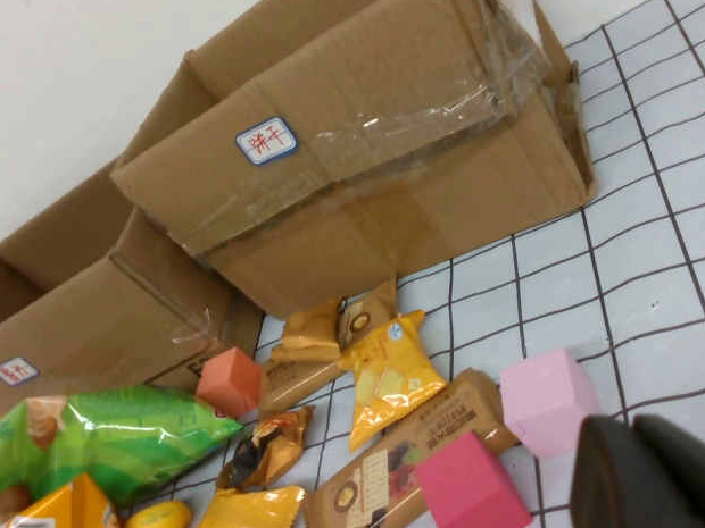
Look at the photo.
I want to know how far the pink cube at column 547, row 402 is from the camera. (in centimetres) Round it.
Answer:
roughly 33 cm
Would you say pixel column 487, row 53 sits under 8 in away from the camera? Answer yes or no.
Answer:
no
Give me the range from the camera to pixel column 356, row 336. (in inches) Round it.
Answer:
roughly 19 in
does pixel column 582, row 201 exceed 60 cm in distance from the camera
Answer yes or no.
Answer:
no
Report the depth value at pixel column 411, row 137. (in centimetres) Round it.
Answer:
roughly 41 cm
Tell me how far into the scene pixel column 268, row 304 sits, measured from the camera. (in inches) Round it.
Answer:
roughly 22 in
